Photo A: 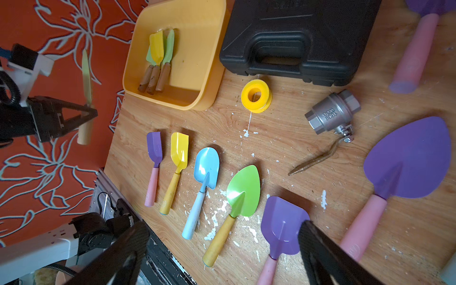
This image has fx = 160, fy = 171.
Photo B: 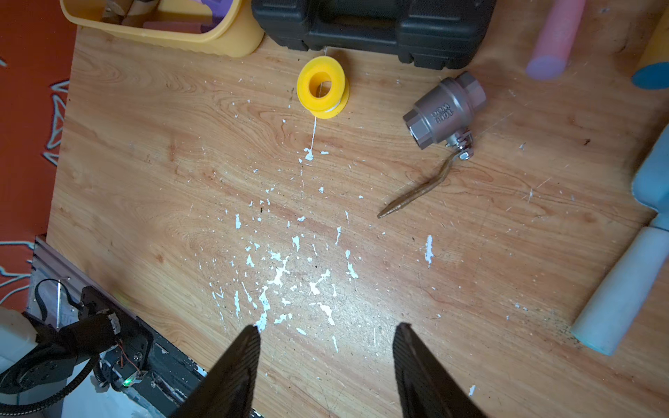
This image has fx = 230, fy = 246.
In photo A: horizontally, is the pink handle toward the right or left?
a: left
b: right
b
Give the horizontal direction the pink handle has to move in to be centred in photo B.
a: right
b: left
b
